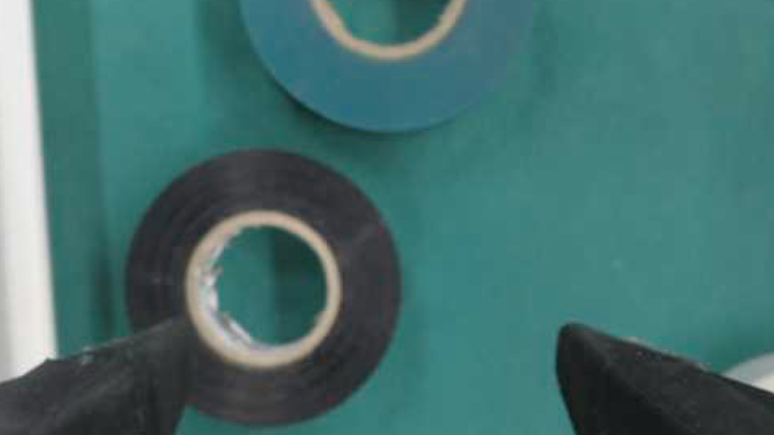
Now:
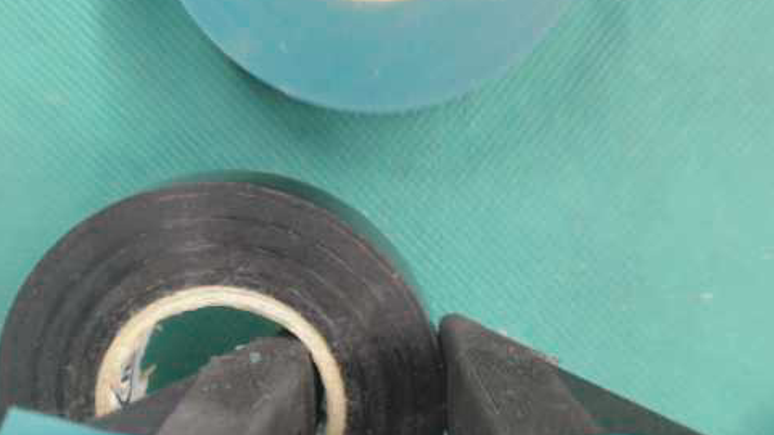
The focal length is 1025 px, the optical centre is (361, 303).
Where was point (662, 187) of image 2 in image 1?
[583, 188]
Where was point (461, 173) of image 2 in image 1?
[445, 177]
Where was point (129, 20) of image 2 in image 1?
[222, 72]
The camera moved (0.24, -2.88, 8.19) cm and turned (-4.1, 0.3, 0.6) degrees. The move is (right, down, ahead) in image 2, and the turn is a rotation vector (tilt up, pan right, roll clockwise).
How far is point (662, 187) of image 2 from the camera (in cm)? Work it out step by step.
In image 1: (583, 188)
Lens distortion: small
Without the rotation = (583, 188) rotated by (4.1, -0.3, -0.6) degrees = (578, 111)
Shift in x = 578 - 662 = -84 px
Pixels from centre = 578 - 361 = 217 px
Depth = (focal length · move right - pixels from centre · move ahead) / shift = (1025 · 0.24 - 217 · 8.19) / (-84) = (246 - 1777.23) / (-84) = -1531.23 / (-84) = 18.2 cm
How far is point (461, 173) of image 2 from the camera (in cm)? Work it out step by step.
In image 1: (445, 177)
Lens distortion: small
Without the rotation = (445, 177) rotated by (4.1, -0.3, -0.6) degrees = (439, 101)
Shift in y = 101 - 173 = -72 px
Pixels from centre = 101 - 303 = -202 px
Depth = (focal length · move down - pixels from centre · move ahead) / shift = (1025 · (-2.88) - (-202) · 8.19) / (-72) = (-2952 - (-1654.38)) / (-72) = -1297.62 / (-72) = 18.0 cm
